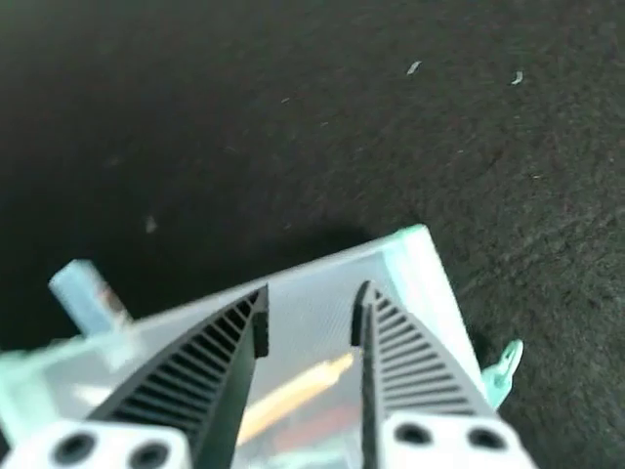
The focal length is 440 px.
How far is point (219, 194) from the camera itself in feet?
0.773

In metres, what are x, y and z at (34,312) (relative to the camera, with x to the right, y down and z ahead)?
(-0.143, 0.044, 0.237)

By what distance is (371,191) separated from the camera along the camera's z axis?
0.233 m

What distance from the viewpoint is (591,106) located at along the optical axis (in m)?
0.226

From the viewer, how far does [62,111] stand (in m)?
0.243

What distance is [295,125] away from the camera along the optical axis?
0.778 ft

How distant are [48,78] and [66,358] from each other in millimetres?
151

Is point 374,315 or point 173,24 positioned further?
point 173,24

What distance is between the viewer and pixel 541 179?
227mm

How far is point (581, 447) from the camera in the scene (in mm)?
213

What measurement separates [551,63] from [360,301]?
188mm

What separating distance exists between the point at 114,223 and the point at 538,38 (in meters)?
0.242

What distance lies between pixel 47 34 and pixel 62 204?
0.315ft

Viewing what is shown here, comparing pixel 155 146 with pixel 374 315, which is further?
pixel 155 146

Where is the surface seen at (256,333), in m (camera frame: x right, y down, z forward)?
(-0.013, 0.029, 0.122)

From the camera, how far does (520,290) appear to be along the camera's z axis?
0.732 feet

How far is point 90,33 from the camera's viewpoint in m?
0.245

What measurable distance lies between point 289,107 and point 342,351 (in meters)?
0.130

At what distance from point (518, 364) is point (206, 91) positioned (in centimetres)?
21.2

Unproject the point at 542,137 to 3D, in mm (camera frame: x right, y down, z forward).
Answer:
(122, -47, 227)
